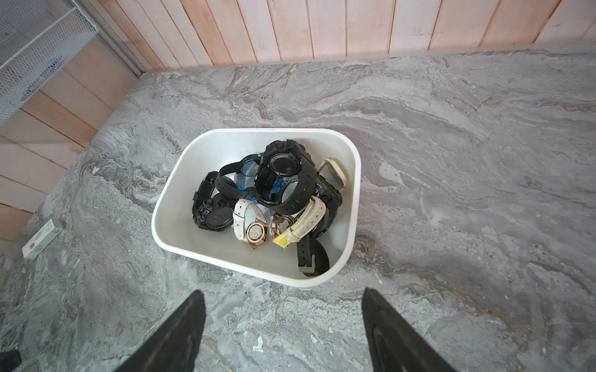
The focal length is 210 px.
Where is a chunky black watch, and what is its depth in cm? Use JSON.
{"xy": [286, 163], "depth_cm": 24.3}
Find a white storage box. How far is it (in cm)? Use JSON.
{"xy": [220, 146], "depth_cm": 32.4}
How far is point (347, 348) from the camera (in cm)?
20.7
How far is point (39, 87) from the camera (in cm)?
42.8
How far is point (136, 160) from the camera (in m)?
0.443
